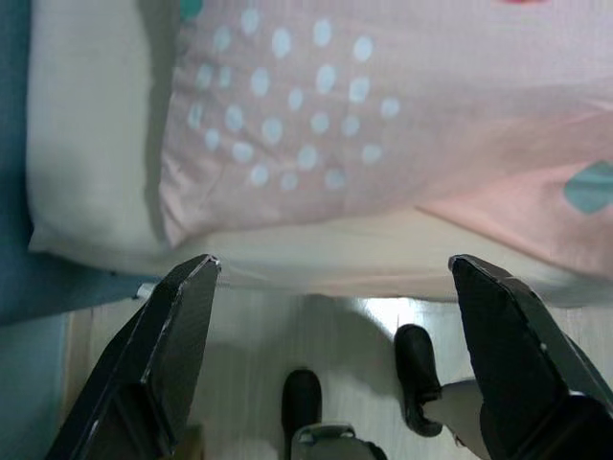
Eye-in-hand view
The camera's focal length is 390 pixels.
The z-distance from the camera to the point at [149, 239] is 28 cm.
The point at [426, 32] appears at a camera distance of 21 cm.
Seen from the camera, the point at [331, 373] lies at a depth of 70 cm.
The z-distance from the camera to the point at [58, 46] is 30 cm.
